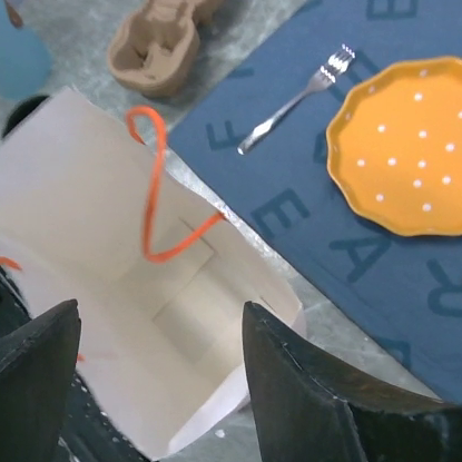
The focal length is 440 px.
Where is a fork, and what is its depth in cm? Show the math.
Position in the image: (335, 66)
Endpoints: (242, 154), (352, 50)
Size in the image = sqrt((352 - 242)**2 + (154 - 50)**2) = 151 px
True size ~ 17.5 cm
Distance from the camera = focal length * true size / size in the image = 440 * 17.5 / 151 = 51.0 cm
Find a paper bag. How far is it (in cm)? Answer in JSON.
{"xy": [56, 202], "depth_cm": 35.0}
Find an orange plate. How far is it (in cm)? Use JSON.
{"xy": [424, 138], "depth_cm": 45.8}
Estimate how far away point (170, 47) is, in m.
0.565
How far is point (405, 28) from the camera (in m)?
0.494
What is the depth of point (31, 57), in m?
0.622
